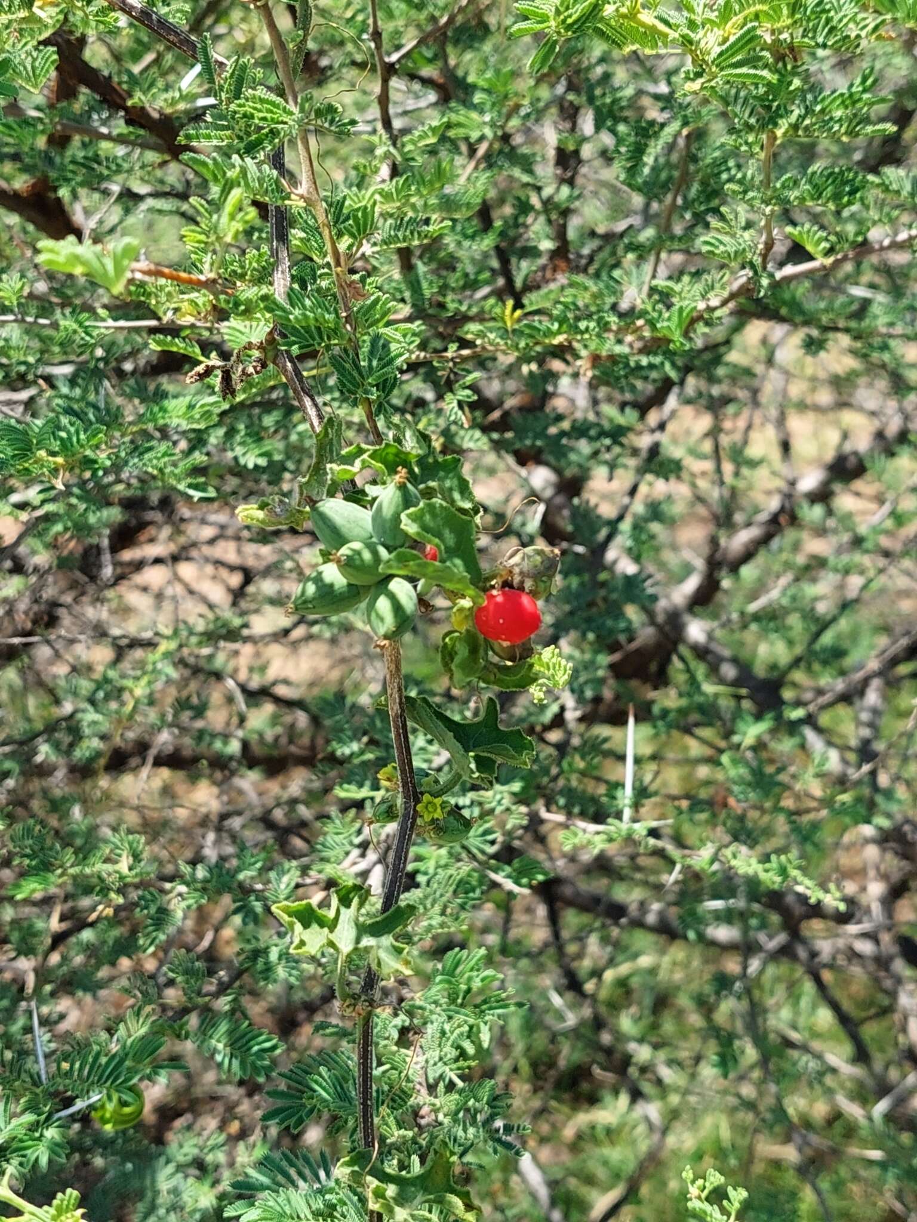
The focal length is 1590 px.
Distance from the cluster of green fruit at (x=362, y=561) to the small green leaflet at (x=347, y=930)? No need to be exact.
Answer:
11 centimetres
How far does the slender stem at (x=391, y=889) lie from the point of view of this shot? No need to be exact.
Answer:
50 centimetres
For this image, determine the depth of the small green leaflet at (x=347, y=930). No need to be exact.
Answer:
48 centimetres
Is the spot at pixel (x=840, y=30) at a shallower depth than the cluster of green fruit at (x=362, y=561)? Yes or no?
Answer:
no
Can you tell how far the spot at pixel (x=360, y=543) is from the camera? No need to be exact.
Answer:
45 centimetres
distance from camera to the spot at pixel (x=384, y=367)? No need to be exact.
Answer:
52 centimetres
